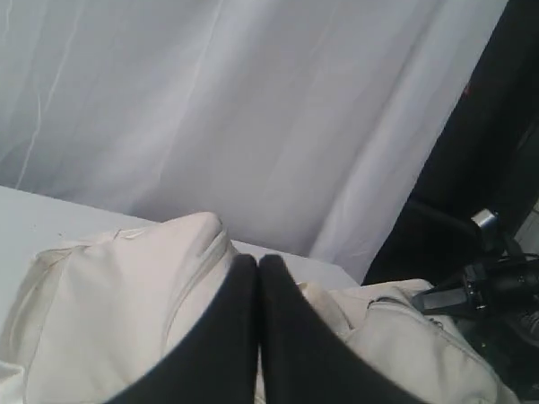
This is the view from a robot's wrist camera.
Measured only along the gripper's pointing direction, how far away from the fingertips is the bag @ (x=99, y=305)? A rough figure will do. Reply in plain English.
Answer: Depth-wise, along the approach, the bag @ (x=99, y=305) lies in front of the fingers by 21 centimeters.
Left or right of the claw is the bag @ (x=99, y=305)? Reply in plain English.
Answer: Compared with the jaws, the bag @ (x=99, y=305) is off to the left.
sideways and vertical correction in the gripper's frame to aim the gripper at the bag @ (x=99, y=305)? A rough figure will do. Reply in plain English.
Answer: In gripper coordinates, pointing the fingers straight at the bag @ (x=99, y=305) calls for a shift of 13 centimeters to the left and 17 centimeters down.
